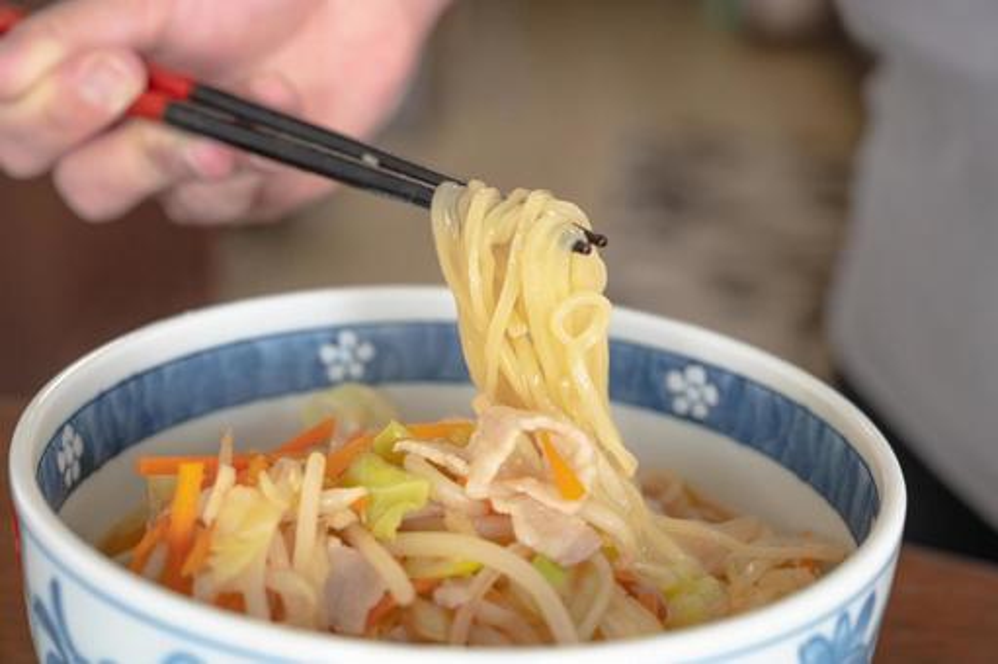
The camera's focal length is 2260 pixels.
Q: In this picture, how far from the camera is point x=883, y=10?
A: Point x=883, y=10 sits about 68.7 cm away.
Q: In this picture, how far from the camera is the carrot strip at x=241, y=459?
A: The carrot strip at x=241, y=459 sits about 48.6 cm away.
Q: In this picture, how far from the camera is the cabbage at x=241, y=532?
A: The cabbage at x=241, y=532 sits about 44.6 cm away.
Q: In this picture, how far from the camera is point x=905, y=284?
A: Point x=905, y=284 sits about 70.6 cm away.
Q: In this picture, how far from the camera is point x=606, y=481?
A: Point x=606, y=481 sits about 48.2 cm away.
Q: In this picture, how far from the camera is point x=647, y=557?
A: Point x=647, y=557 sits about 47.7 cm away.
